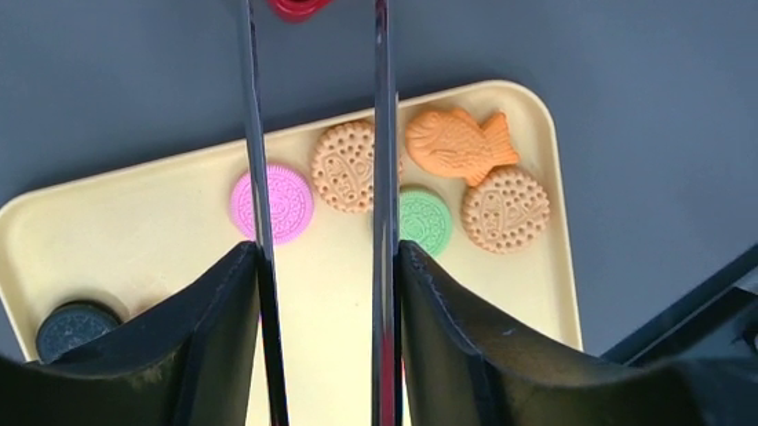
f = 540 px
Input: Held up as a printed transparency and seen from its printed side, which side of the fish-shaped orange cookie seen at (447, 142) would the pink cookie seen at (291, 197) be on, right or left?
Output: left
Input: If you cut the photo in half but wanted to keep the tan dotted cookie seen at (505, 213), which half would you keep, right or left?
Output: right
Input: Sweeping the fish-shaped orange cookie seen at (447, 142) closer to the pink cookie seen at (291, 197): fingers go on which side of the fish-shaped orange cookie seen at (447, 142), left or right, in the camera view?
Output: right
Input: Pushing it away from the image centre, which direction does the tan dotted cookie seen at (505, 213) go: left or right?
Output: right
